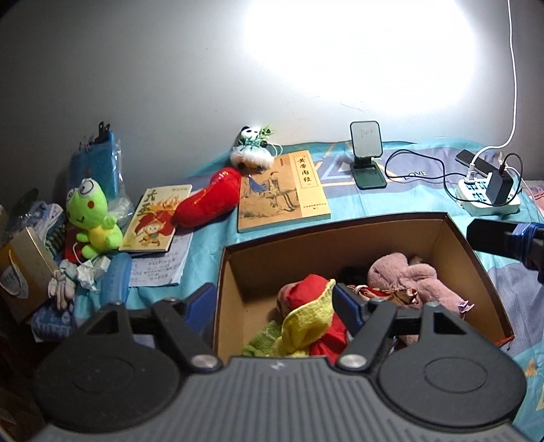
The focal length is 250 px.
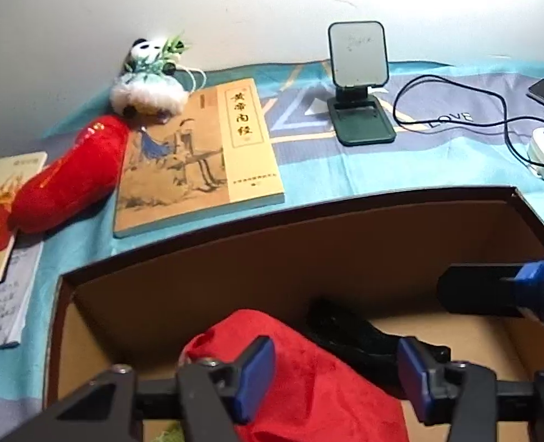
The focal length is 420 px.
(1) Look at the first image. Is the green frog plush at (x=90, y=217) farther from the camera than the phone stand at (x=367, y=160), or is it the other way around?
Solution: It's the phone stand.
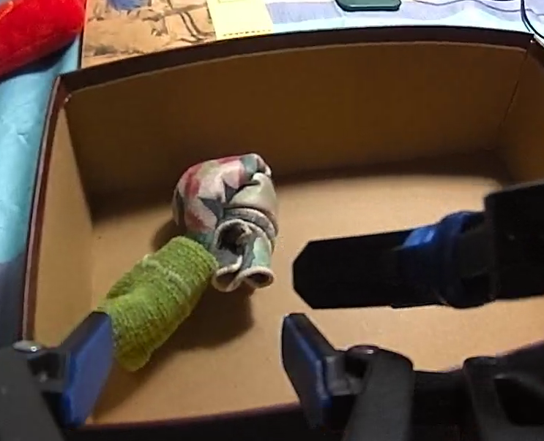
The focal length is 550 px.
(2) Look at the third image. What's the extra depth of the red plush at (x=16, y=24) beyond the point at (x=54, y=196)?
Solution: Depth difference is 18cm.
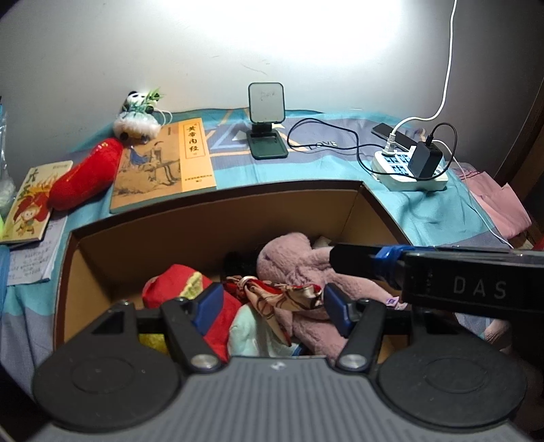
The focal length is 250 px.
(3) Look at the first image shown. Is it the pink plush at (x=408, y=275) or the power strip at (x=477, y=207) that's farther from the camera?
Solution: That's the power strip.
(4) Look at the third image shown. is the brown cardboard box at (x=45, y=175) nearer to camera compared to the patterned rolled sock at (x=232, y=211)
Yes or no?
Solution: Yes
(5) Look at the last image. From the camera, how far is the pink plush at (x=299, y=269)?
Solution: 24cm from the camera.
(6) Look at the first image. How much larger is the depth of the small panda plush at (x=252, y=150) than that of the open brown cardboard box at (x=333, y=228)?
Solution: The small panda plush at (x=252, y=150) sits 24cm further back.
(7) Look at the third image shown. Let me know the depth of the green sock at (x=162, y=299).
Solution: I'd estimate 27cm.
